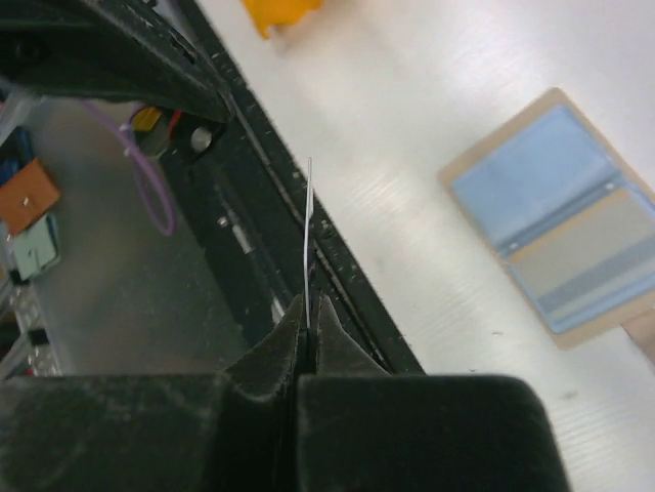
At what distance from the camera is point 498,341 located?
0.30 m

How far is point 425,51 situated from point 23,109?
71.9cm

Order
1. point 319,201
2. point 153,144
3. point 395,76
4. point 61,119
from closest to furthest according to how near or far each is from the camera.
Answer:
point 395,76
point 319,201
point 153,144
point 61,119

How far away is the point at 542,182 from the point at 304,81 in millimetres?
240

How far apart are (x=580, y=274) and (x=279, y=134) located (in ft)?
0.97

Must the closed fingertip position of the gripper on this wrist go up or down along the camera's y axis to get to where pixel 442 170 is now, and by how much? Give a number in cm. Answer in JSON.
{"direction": "up", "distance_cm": 8.3}

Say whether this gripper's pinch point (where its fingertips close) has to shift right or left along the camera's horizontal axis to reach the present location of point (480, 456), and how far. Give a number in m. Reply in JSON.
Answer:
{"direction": "right", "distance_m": 0.017}

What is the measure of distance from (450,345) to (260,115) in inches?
11.67

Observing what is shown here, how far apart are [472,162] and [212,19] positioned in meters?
0.35

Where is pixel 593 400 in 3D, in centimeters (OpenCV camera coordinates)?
(18.1, 10.5, 27.4)

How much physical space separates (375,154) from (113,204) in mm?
401

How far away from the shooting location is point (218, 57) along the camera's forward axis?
1.499 ft

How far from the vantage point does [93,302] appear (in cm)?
58.9

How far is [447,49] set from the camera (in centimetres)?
32.4

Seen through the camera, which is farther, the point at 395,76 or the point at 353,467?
the point at 395,76

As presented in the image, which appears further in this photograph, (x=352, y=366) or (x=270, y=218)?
(x=270, y=218)

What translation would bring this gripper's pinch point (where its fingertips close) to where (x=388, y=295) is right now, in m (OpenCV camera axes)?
(0.057, 0.022, 0.202)

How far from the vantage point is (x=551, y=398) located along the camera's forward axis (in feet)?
0.94

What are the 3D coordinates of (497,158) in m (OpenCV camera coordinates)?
(0.127, -0.068, 0.304)

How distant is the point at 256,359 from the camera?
8.6 centimetres

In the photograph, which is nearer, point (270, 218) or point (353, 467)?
point (353, 467)

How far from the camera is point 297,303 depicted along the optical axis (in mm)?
129

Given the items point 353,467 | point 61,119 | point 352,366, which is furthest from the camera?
point 61,119

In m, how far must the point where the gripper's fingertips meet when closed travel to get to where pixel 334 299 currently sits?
0.23

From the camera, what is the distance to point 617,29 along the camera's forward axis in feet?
0.88

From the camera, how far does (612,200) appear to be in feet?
0.87

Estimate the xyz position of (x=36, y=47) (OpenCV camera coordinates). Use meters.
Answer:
(-0.090, -0.061, 0.122)
